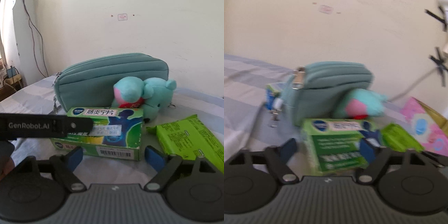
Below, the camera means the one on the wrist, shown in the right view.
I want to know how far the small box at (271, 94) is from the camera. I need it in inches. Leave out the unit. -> 6.5
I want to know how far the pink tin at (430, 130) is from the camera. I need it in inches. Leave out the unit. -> 10.0
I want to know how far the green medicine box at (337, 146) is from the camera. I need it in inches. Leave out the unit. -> 5.8
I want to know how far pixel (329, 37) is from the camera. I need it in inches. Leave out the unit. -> 12.7
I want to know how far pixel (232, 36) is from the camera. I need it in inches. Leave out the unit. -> 10.4
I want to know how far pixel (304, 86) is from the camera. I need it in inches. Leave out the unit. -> 5.0
